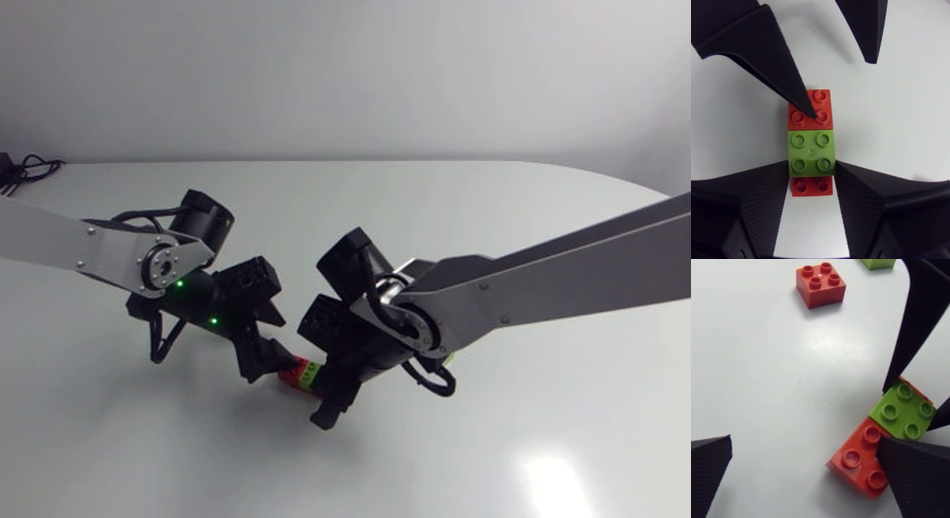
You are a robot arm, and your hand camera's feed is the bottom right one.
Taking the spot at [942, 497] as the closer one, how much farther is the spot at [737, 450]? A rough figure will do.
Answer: 8cm
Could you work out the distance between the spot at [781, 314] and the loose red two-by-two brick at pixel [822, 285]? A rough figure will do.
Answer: 4cm
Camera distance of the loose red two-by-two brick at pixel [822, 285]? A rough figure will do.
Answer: 17cm
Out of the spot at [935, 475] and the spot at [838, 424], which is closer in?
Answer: The spot at [935, 475]
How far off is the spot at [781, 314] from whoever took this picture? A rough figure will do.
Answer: 18cm
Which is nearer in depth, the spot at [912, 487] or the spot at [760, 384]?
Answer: The spot at [912, 487]
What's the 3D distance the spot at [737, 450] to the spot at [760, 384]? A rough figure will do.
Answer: 5cm
